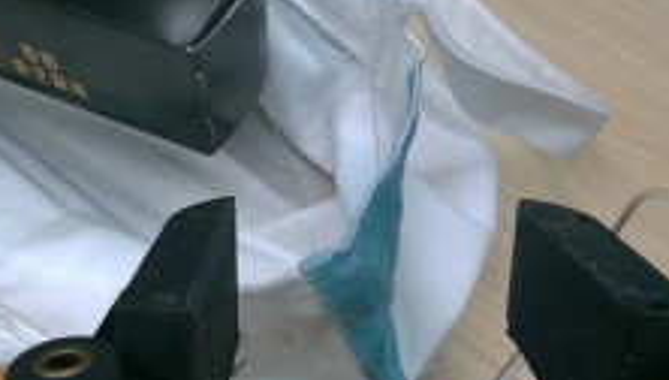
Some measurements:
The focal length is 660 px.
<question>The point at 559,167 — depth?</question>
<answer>31.3 cm from the camera.</answer>
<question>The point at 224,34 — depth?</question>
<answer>20.0 cm from the camera.</answer>
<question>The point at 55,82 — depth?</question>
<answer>23.0 cm from the camera.</answer>
